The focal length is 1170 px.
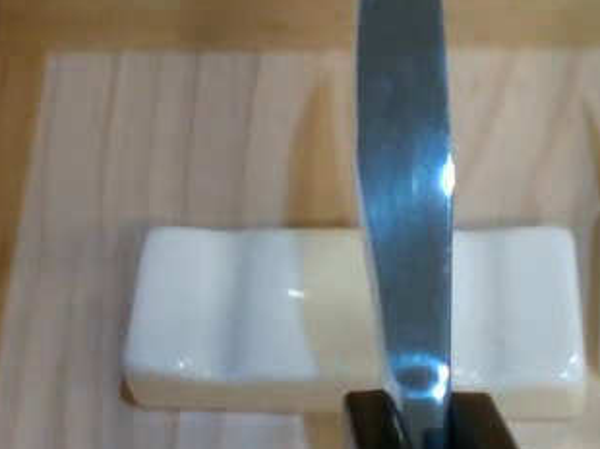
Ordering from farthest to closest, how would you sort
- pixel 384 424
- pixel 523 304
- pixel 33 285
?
pixel 33 285 > pixel 523 304 > pixel 384 424

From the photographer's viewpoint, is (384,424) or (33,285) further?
(33,285)

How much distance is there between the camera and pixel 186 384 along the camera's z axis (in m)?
0.277

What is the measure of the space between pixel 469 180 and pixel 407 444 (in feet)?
0.516

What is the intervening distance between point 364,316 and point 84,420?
76mm

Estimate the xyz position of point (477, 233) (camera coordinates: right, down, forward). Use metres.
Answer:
(0.043, 0.002, 0.288)

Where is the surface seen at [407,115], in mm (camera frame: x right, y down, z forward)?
(16, -16, 173)

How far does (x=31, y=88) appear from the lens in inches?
13.26

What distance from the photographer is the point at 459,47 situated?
328mm

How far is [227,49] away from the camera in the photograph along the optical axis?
33.3cm

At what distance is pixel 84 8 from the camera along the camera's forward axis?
0.319 meters

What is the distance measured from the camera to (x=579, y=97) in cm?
31.8

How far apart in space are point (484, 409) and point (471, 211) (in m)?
0.138

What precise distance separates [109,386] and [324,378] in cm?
5.9

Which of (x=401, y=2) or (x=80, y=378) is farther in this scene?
(x=80, y=378)

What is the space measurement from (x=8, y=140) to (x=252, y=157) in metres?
0.071

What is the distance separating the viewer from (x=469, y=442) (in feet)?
0.530

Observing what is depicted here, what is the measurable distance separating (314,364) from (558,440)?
0.194 ft

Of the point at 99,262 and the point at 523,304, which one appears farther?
the point at 99,262

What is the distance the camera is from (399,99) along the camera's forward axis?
0.173 m

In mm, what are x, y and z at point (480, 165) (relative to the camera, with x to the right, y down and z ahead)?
(47, -15, 312)

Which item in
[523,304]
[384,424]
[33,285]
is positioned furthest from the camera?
[33,285]

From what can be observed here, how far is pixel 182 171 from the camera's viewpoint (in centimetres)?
32.0
